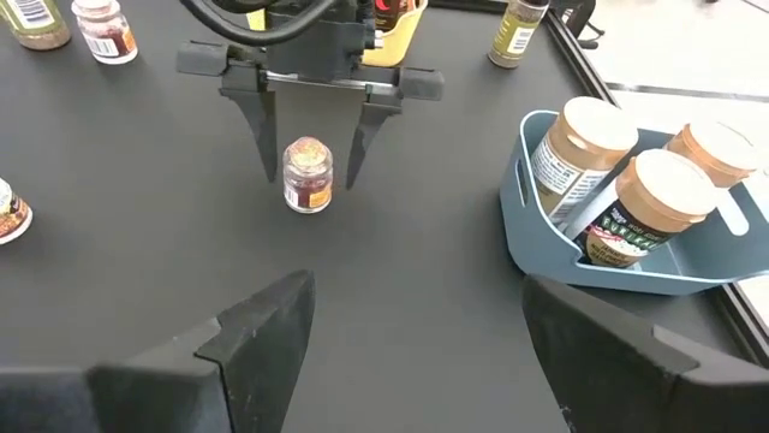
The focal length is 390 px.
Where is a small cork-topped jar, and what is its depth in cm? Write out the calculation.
Position in the image: (305, 177)
Endpoints: (308, 136), (308, 213)
Apparent size = 213 - 136 = 77 px
Actual size ~ 6.5 cm
Depth = focal length * actual size / apparent size = 390 * 6.5 / 77 = 32.9 cm
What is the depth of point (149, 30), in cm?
43.7
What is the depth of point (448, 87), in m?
0.476
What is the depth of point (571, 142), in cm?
28.8
